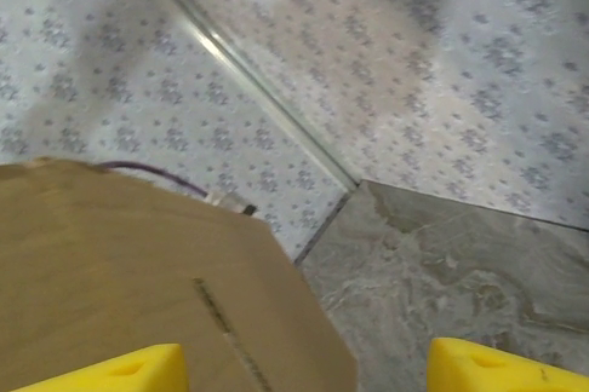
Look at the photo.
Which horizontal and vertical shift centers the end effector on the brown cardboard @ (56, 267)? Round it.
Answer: left 6cm; up 0cm
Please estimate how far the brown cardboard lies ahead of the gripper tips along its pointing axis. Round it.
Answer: about 3cm
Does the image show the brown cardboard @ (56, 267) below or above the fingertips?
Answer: above
